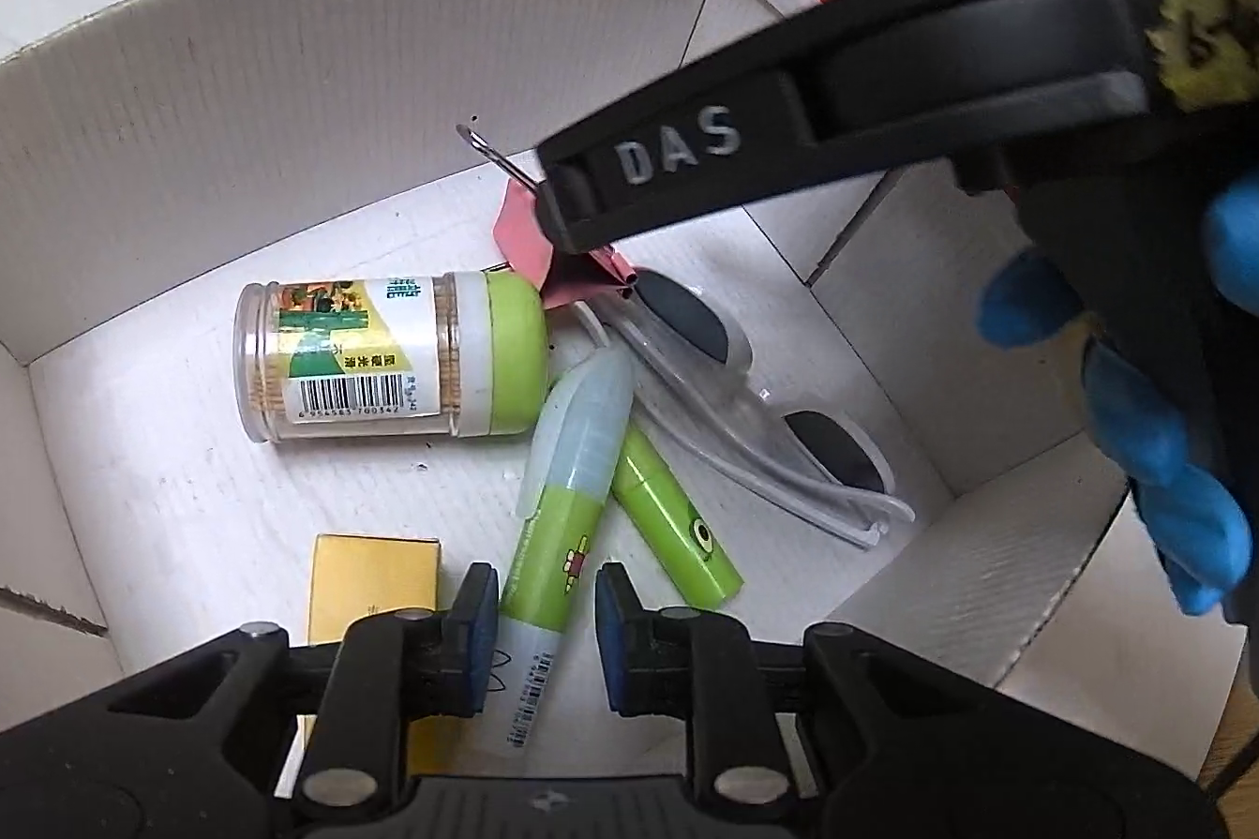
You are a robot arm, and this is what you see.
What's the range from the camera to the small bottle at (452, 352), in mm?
171 millimetres
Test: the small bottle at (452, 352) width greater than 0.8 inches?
yes
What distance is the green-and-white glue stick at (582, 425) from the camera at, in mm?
182 millimetres
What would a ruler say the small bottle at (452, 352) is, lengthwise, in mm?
80 millimetres
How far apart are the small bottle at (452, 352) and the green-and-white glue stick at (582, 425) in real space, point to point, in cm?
3.9 centimetres
